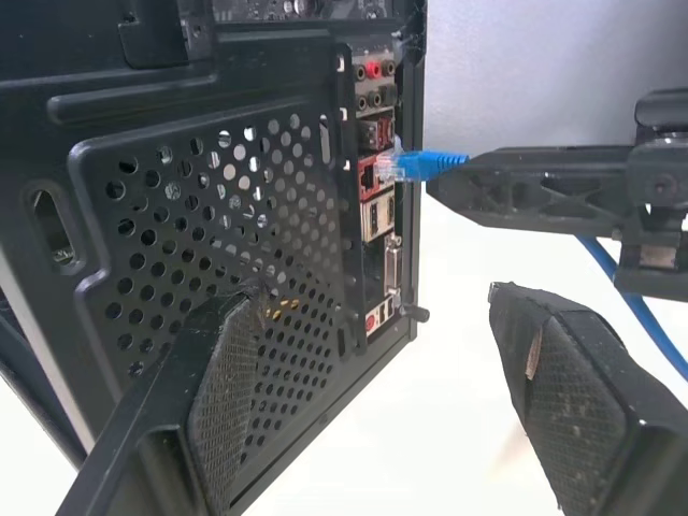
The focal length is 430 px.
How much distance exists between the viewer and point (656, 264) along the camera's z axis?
0.125 meters

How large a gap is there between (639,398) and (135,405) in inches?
2.82

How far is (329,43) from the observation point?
0.165m

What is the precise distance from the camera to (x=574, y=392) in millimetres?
67

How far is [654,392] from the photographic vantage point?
0.197ft

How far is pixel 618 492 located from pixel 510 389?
31 mm

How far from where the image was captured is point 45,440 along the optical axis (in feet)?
0.735

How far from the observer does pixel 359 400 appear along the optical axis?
0.245 m

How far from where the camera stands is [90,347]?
0.117 metres

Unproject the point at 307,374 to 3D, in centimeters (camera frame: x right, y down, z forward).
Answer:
(-1.8, 5.4, 20.5)

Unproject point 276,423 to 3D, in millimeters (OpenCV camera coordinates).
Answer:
(-31, 73, 194)

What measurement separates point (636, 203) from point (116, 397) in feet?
0.521

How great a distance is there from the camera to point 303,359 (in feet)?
0.662

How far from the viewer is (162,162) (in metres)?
0.122

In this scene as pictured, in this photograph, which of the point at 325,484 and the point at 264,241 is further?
the point at 325,484

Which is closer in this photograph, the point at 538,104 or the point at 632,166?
the point at 632,166

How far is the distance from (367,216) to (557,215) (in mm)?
95

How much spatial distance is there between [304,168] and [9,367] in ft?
0.805

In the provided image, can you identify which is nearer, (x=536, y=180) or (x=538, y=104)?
(x=536, y=180)

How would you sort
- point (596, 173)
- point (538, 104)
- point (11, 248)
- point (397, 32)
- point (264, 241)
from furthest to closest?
point (538, 104) > point (397, 32) > point (264, 241) > point (596, 173) > point (11, 248)

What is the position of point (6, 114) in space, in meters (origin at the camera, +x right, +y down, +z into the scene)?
(-0.075, -0.033, 0.093)

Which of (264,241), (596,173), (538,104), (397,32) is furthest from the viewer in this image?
(538,104)

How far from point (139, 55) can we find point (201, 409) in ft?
0.319
